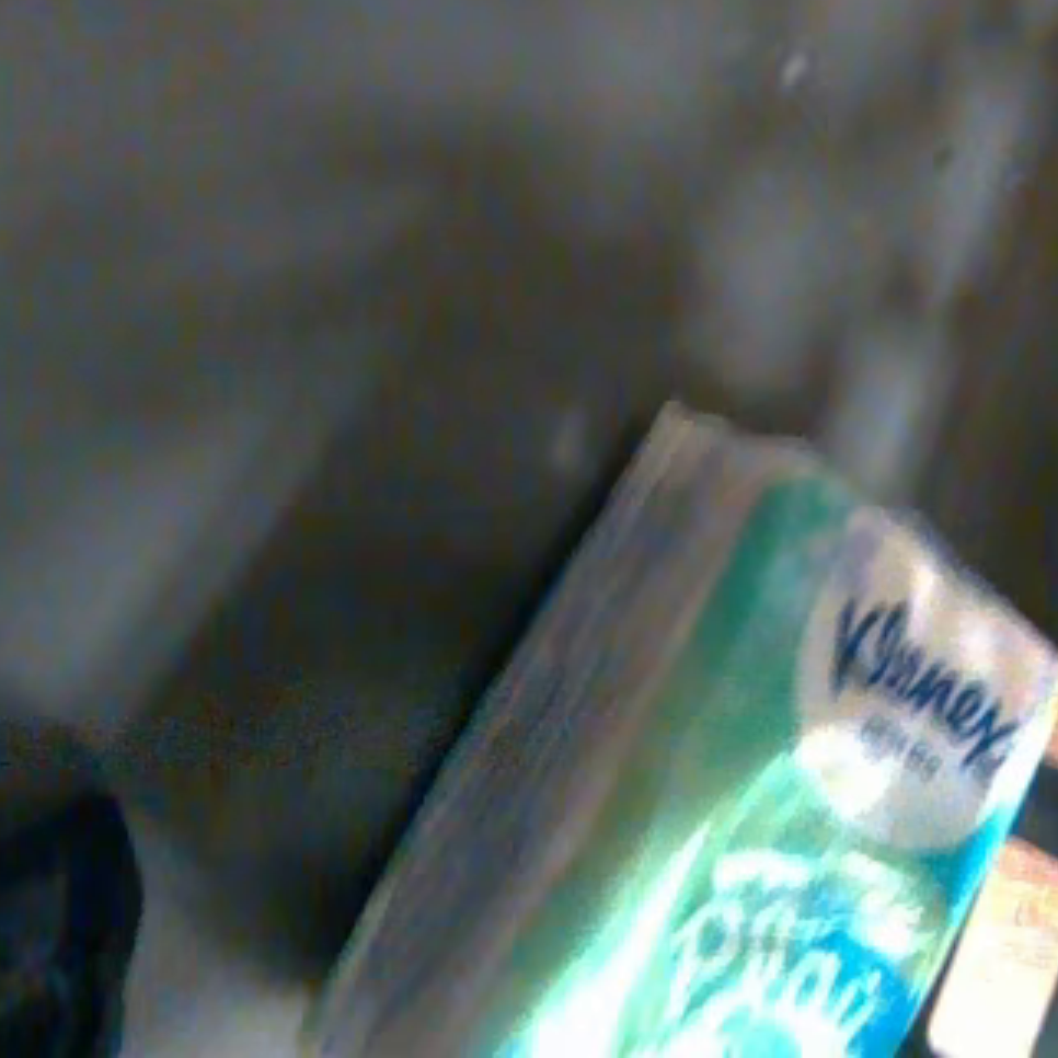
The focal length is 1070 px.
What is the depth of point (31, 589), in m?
0.090
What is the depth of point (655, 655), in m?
0.094
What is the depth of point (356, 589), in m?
0.104
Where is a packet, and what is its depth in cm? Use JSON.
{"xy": [678, 882], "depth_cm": 9.0}
